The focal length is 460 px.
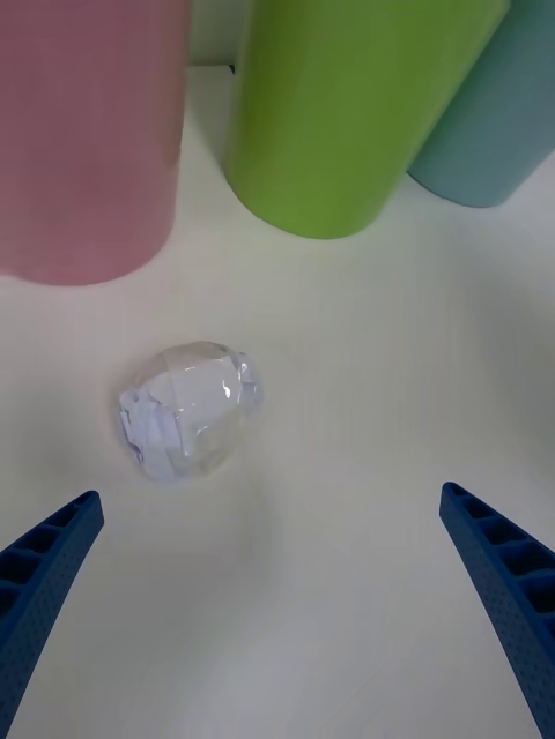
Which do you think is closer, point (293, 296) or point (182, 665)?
point (182, 665)

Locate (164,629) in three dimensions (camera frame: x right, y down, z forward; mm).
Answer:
(-55, 129, 225)

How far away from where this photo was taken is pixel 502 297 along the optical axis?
15.60 inches

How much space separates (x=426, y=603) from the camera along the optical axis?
263 mm

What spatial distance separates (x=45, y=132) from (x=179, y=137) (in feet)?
0.310

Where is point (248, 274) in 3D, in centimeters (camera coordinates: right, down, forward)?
(-2.1, -7.5, 34.7)

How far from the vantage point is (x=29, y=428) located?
257 mm

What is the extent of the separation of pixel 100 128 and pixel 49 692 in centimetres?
26.1

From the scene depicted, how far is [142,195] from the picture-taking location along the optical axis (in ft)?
0.890

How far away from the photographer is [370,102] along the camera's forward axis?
0.892ft

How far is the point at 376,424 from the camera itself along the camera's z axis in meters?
0.308

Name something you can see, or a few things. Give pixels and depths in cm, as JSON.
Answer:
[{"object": "trash", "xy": [190, 408], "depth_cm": 21.9}]

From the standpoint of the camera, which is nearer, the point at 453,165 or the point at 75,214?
the point at 75,214

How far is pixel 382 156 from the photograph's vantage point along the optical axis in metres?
0.314

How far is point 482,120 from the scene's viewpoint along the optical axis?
37.4 centimetres

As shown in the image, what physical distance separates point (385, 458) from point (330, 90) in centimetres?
23.1

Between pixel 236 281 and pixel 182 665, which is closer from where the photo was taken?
pixel 182 665

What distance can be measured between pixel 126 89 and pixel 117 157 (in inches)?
1.44
